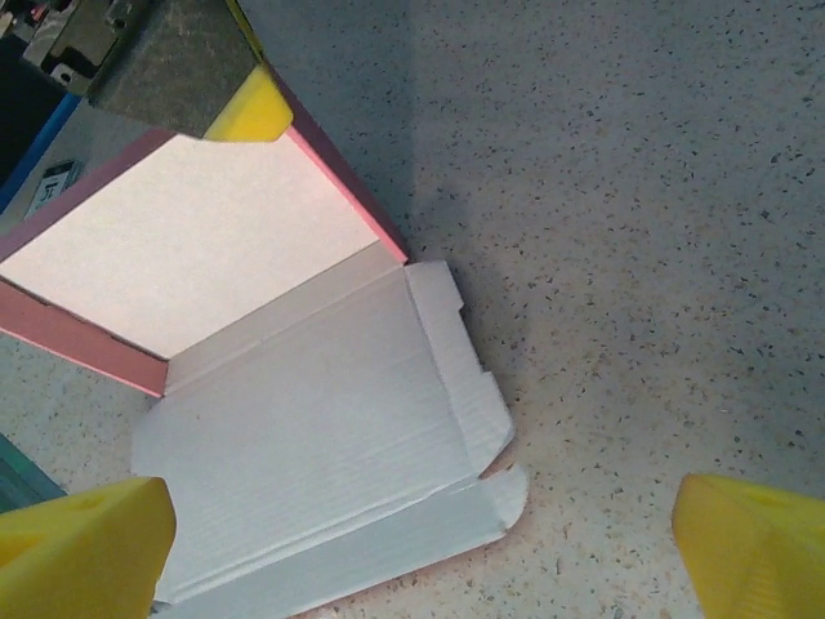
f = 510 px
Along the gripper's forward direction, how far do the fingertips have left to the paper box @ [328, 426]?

0.156 m

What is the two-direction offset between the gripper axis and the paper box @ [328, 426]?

Left: 0.050 m; down: 0.108 m

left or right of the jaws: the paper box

Left

